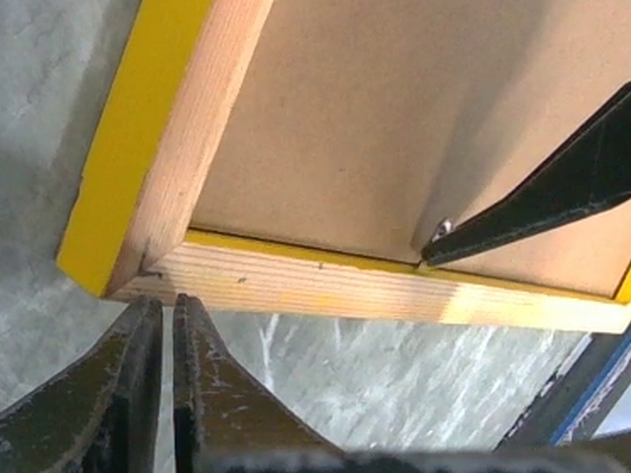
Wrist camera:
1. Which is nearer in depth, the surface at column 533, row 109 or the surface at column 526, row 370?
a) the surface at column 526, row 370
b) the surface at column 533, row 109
b
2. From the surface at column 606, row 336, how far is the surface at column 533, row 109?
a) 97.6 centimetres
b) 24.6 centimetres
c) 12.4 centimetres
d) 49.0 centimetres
b
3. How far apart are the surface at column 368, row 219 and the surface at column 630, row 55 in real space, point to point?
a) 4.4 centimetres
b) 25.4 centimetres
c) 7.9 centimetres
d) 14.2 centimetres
d
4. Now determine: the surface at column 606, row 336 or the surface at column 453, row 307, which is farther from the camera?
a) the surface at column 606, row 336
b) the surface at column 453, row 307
a
